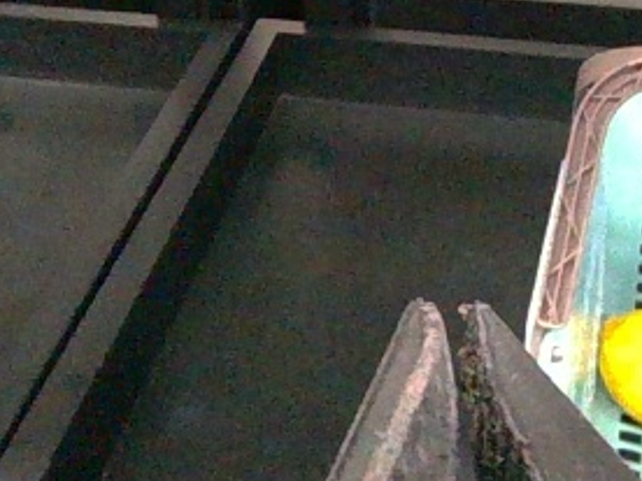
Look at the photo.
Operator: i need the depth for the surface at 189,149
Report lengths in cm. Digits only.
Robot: 73
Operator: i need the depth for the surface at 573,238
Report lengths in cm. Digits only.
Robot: 36
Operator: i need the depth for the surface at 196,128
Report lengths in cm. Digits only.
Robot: 75
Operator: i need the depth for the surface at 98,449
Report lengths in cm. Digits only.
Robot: 56
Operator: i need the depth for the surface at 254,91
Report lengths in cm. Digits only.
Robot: 81
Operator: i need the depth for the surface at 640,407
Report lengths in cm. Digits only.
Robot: 55
